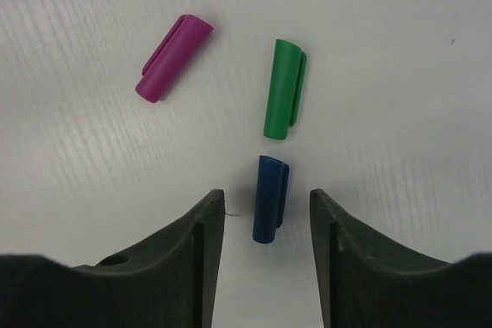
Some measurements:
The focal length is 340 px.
Input: Measuring in pixels up from the bottom edge of the photo, is the magenta cap at (174, 57) at a lesser height than the blue cap at (269, 198)?
(A) yes (B) no
Output: B
Input: With the photo rotated by two full turns, is the magenta cap at (174, 57) to the right or left of the green cap at (282, 89)?
(A) left (B) right
Output: A
Input: If the image were flipped left-to-right, on which side of the magenta cap at (174, 57) would the blue cap at (269, 198) be, left or right?
(A) right (B) left
Output: B
